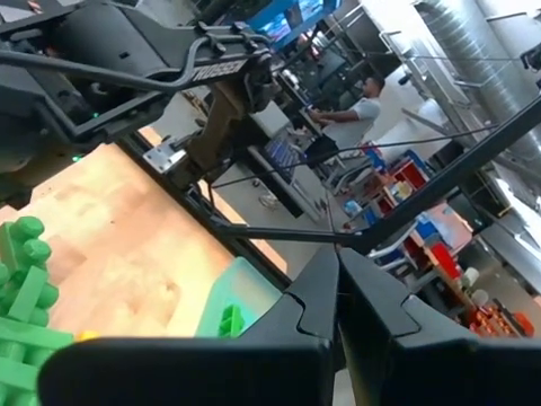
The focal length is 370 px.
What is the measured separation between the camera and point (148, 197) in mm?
683

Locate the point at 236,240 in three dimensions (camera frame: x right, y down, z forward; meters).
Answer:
(-0.072, 0.081, 0.792)

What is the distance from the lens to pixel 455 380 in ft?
0.127

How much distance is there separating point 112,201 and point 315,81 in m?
4.317

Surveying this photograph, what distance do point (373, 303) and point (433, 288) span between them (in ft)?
13.132

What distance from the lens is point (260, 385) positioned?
3.5 centimetres

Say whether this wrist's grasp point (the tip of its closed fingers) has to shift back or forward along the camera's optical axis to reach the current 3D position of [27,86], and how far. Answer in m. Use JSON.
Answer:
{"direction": "forward", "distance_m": 0.102}

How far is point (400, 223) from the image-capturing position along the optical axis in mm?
714

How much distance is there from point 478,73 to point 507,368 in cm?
460.8

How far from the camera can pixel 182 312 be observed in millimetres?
552

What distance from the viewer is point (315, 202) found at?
134.7 centimetres

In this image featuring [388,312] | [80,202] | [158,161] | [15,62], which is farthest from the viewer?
[158,161]

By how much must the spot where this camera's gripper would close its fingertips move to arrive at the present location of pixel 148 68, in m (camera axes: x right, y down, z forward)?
(-0.099, -0.108, 0.138)

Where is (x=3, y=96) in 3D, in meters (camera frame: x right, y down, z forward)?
(-0.136, -0.054, 0.197)

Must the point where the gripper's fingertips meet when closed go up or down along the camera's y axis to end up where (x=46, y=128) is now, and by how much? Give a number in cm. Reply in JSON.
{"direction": "up", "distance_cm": 6.5}

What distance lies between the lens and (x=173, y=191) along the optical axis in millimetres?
744

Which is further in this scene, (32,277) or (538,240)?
(538,240)

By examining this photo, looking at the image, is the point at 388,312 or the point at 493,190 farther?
the point at 493,190

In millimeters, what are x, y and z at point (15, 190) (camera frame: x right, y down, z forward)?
(-182, -9, 275)

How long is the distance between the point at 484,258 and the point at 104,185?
5231mm

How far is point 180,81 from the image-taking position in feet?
0.839

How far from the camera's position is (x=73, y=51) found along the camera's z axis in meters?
0.240

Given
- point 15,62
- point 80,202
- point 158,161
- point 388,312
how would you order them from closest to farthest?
point 388,312 < point 15,62 < point 80,202 < point 158,161

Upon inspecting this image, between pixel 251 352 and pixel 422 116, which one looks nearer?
pixel 251 352

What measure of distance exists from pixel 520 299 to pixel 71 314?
555.1 cm

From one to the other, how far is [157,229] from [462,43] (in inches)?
163.77

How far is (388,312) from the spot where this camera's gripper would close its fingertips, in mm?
43
